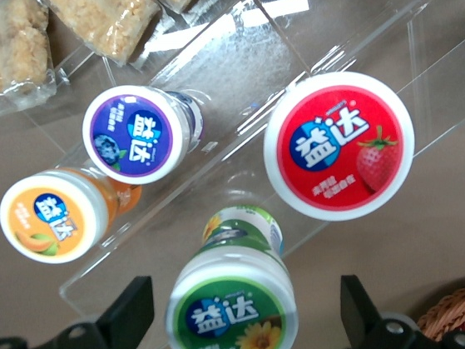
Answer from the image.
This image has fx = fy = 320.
Am I, at my fingertips, closer than 16 millimeters to the green gum at (234,315)? Format: JSON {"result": false}
